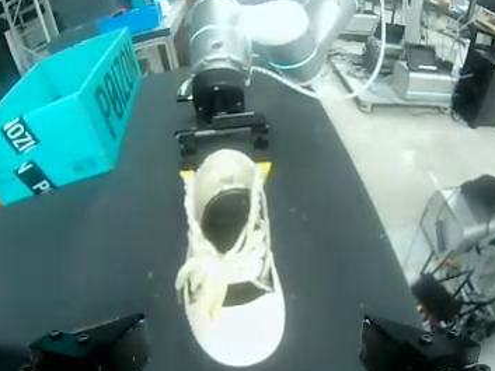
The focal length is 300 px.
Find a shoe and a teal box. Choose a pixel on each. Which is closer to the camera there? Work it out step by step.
Shoe: at (226, 283), depth ≈ 25.1 cm
Teal box: at (55, 130), depth ≈ 37.0 cm
Compare the depths: 25.1 < 37.0
Closer: shoe
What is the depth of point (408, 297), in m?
0.29
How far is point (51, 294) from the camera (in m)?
0.33
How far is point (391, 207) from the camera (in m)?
1.28
